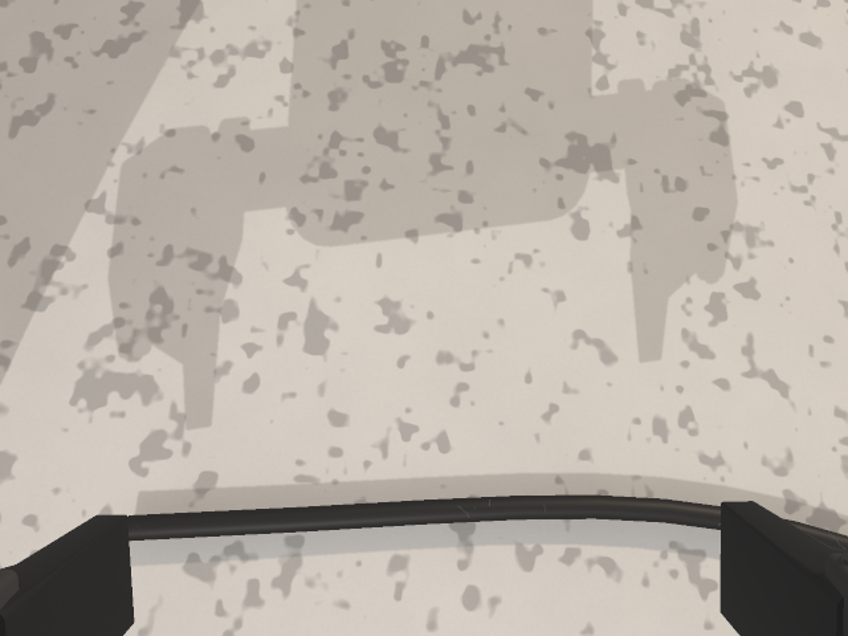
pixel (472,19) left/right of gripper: right
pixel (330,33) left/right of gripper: left
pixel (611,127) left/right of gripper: right
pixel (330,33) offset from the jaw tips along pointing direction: 9 centimetres
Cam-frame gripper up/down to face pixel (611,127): up
